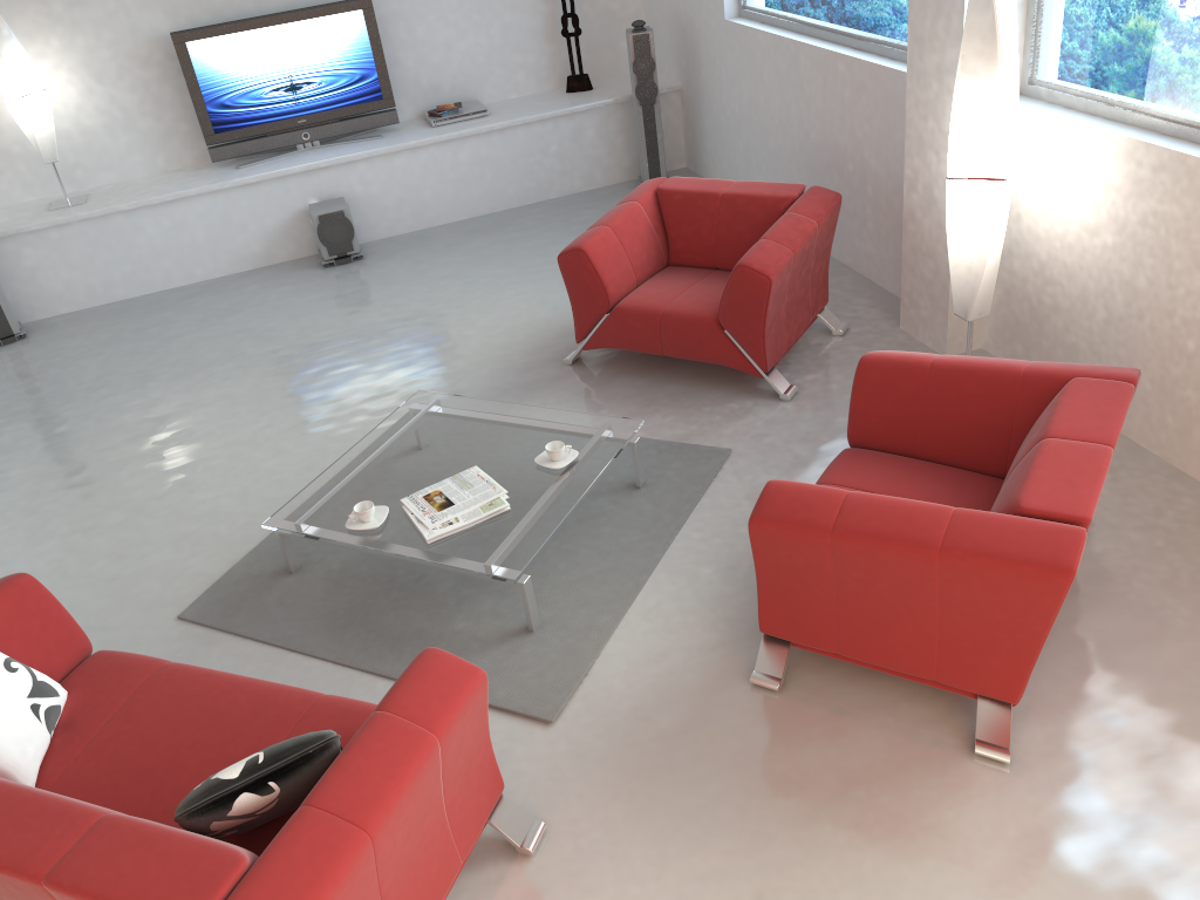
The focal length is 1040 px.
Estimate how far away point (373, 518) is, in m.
3.928
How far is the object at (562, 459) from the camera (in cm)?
415.7
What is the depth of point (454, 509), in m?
3.969
